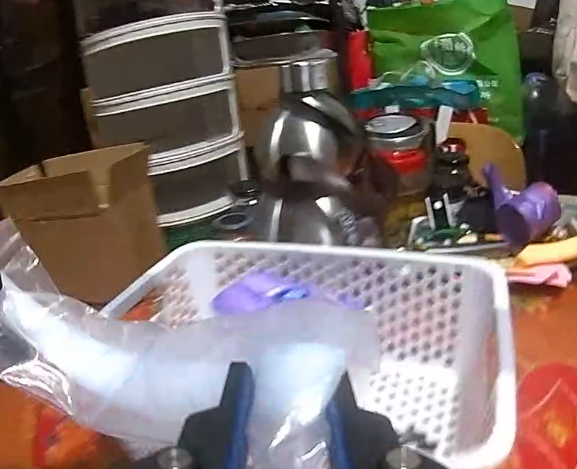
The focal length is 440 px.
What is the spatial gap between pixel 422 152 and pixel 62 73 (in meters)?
1.064

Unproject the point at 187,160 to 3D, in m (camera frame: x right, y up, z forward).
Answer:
(-0.150, 0.111, 0.627)

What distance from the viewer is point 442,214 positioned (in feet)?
1.835

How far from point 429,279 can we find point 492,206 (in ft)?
0.964

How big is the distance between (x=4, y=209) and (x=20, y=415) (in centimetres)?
31.0

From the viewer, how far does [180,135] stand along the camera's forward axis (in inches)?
24.29

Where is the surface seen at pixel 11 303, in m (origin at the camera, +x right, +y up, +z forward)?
(-0.133, -0.031, 0.175)

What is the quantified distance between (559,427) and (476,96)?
0.810 meters

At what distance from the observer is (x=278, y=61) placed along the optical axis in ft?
3.104

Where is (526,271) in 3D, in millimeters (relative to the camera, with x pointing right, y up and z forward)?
(295, -41, 478)

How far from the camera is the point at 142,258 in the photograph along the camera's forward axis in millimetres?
579

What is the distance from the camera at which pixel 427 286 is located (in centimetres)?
35.6

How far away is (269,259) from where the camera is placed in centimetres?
40.7

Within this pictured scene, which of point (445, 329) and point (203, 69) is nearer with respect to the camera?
point (445, 329)

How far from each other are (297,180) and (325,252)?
0.100 metres

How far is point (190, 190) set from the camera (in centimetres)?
65.5

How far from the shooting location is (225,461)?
7.7 centimetres

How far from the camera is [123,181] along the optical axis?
525 mm

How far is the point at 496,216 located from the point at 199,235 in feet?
1.465

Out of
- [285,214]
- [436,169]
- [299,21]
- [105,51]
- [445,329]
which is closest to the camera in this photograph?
[445,329]

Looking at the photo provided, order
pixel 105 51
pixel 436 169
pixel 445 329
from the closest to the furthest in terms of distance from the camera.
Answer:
pixel 445 329
pixel 105 51
pixel 436 169

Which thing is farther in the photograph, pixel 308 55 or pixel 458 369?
pixel 308 55

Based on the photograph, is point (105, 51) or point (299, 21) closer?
point (105, 51)
